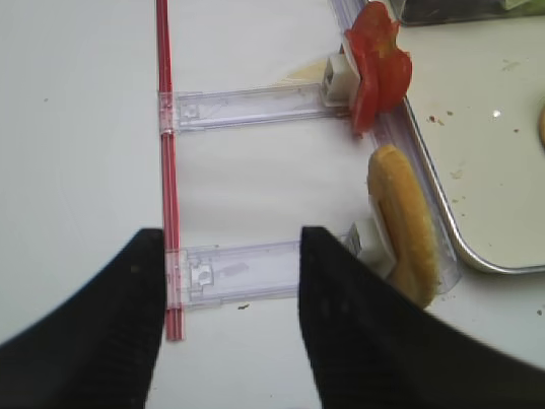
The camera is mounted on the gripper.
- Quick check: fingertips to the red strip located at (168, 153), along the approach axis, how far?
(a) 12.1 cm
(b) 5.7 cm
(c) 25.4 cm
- c
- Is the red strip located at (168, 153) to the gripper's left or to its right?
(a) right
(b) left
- b
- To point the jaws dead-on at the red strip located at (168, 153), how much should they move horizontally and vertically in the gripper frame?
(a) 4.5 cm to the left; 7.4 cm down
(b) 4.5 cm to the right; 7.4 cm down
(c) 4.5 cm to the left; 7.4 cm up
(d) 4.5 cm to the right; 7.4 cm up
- a
